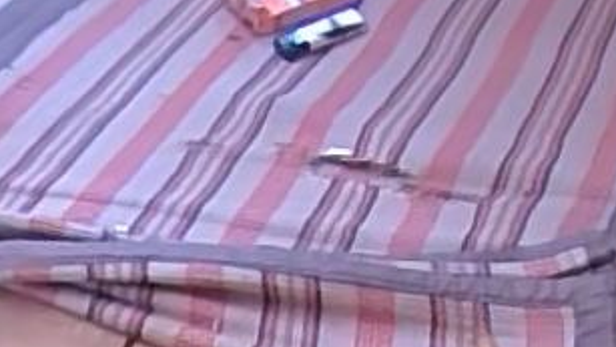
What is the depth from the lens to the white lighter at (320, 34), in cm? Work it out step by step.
Edge pixels: (275, 53), (364, 17)
Physical size parallel to the image plane ~ 7.4 cm
Size in pixels = sqrt((364 - 275)**2 + (53 - 17)**2) = 96 px
Focal length ~ 1170 px
Depth = focal length * physical size / size in pixels = 1170 * 7.4 / 96 = 90.2 cm
